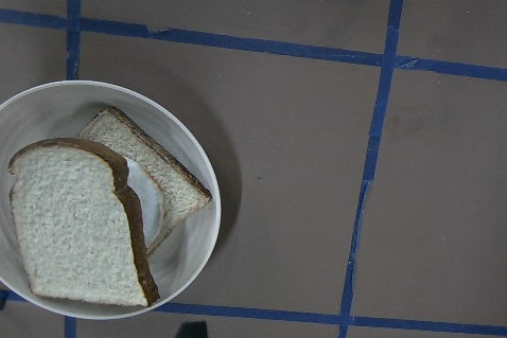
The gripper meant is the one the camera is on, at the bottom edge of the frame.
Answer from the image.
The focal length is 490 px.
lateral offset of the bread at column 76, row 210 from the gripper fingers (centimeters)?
19.1 cm left
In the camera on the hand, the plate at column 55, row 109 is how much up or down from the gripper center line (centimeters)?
6.6 cm up
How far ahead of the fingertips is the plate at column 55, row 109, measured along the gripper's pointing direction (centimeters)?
~23.2 cm
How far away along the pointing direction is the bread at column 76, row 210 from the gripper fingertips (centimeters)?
~20.4 cm
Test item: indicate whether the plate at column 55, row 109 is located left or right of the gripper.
Left
